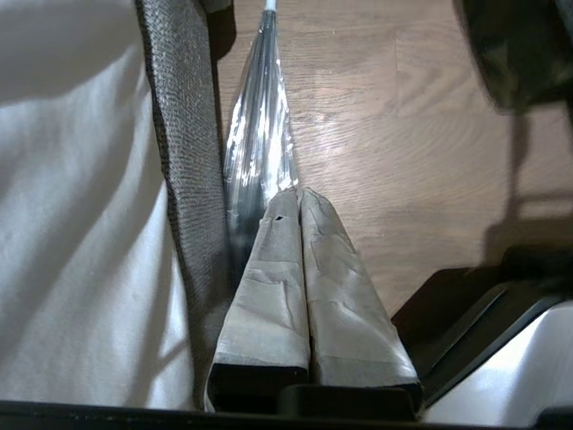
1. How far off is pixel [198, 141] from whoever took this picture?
It's 37.4 cm away.
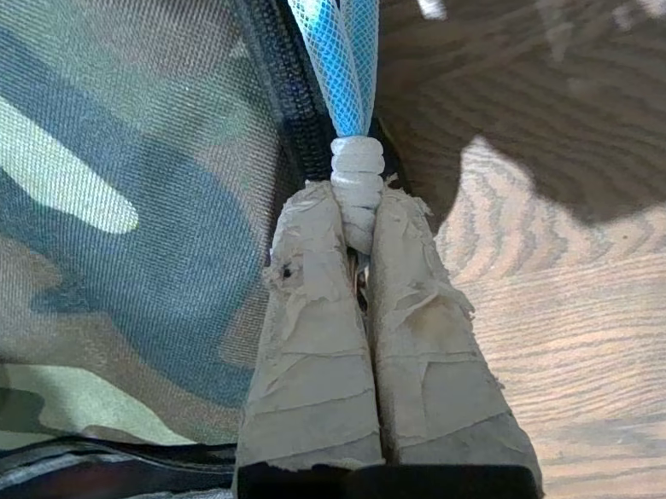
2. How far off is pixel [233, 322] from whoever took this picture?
It's 15.8 cm away.
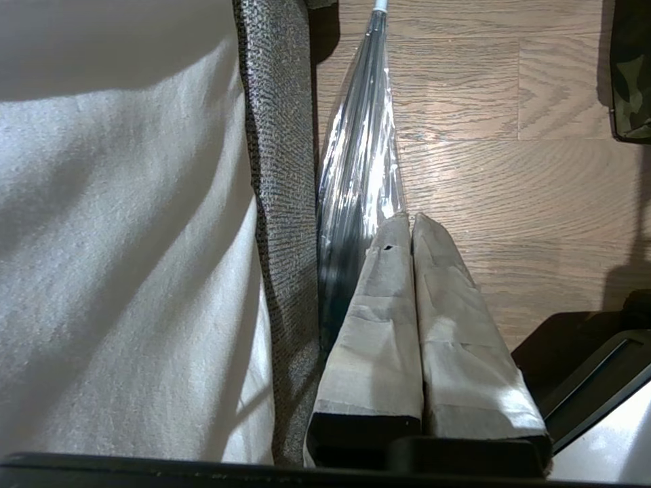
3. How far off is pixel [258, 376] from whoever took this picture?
It's 26.1 cm away.
